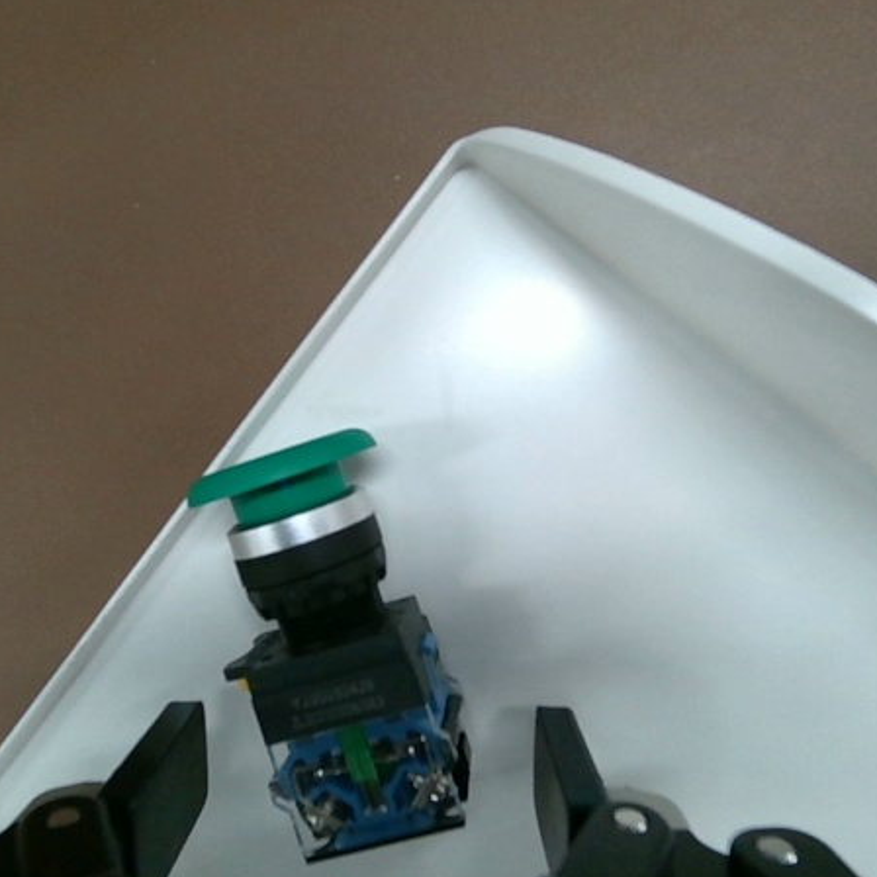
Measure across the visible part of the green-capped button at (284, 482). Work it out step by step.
True size: about 1.2 cm
Endpoints: (275, 452), (295, 513)
Size in the image = sqrt((295 - 275)^2 + (513 - 452)^2) = 64 px
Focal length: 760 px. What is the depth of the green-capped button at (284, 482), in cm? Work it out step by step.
Distance = focal length * true size / size in the image = 760 * 1.2 / 64 = 14.2 cm
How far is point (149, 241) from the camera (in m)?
0.25
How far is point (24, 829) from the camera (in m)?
0.11
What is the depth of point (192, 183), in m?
0.25
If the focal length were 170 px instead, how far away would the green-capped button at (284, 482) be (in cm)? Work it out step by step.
Distance = focal length * true size / size in the image = 170 * 1.2 / 64 = 3.2 cm
